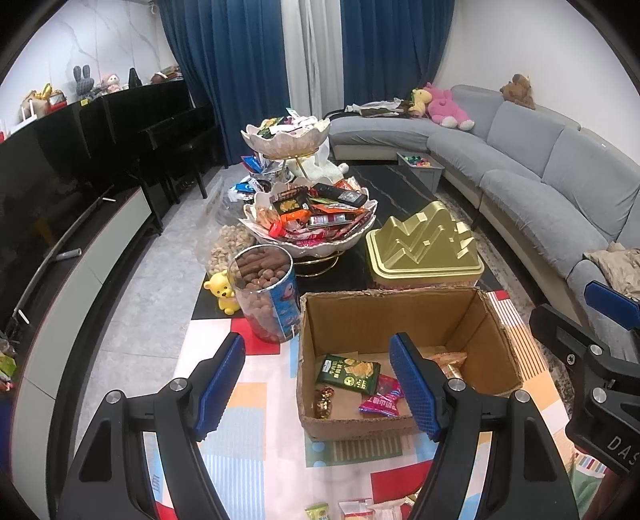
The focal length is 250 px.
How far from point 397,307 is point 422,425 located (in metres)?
0.23

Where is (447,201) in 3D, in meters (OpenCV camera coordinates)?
(0.887, -0.480, 1.467)

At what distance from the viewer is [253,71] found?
1.65 meters

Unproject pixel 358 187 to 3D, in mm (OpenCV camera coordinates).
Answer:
(96, -194, 539)

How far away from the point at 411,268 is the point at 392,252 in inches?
1.53

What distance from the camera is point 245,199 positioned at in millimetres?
636

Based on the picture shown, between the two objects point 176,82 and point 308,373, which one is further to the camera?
point 176,82

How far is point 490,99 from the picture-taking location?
131.6 centimetres

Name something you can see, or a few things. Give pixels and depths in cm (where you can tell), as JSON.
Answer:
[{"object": "open cardboard box", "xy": [400, 320], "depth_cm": 30.7}, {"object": "TV cabinet", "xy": [83, 259]}, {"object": "orange packet", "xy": [448, 360], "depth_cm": 29.5}, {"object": "pink packet", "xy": [380, 396], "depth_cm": 28.8}, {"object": "green chip packet", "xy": [348, 372], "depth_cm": 32.9}, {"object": "grey sofa", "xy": [540, 172]}]

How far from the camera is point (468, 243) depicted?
0.35 m

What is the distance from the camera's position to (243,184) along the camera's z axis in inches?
26.97

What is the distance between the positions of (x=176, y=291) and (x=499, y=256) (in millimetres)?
1690

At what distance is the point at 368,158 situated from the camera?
166.8 centimetres

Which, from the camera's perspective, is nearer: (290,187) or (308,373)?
(308,373)

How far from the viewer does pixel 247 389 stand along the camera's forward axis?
342 mm

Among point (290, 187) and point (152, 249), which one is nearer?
point (290, 187)

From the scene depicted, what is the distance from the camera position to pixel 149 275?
1165mm

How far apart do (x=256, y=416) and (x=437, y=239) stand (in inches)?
14.90
